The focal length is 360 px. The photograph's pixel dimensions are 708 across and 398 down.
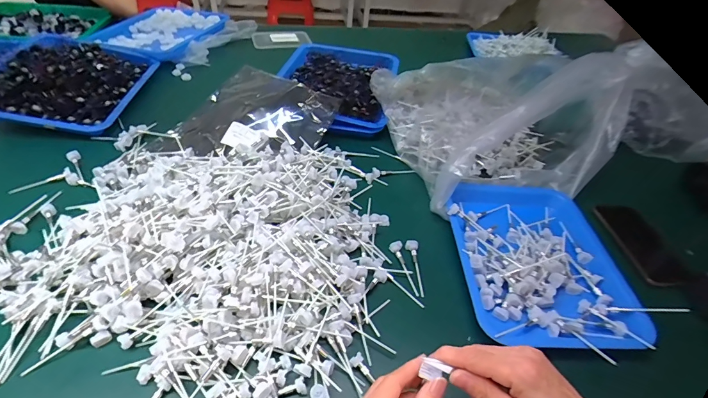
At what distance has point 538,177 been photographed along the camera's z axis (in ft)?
2.313

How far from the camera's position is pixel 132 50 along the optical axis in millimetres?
903

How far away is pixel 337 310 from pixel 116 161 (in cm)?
48.1

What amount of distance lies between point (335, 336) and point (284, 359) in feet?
0.205

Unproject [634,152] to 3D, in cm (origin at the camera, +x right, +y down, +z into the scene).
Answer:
(65.7, -10.9, 84.2)

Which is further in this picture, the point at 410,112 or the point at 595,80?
the point at 410,112

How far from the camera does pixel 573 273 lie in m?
0.541

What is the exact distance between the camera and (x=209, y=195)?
0.510 meters

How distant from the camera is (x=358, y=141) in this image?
0.767m

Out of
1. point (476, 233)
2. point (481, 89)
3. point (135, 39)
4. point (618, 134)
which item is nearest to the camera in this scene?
point (476, 233)

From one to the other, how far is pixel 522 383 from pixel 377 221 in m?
0.336

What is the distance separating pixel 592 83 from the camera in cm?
61.2

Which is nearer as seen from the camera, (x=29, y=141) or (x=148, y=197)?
(x=148, y=197)

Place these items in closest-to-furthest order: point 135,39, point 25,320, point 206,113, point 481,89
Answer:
point 25,320 < point 206,113 < point 481,89 < point 135,39

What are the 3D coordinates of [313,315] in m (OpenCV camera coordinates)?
(-0.047, 0.136, 0.420)

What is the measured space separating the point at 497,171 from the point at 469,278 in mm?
285

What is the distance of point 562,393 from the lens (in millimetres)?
284

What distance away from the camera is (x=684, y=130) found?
0.801m

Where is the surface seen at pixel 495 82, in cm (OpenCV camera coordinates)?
(33.2, -27.3, 84.6)

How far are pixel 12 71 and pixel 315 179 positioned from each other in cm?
64.7

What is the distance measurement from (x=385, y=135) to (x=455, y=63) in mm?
252

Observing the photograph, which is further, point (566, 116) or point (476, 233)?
point (566, 116)

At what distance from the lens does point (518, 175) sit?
2.272 feet
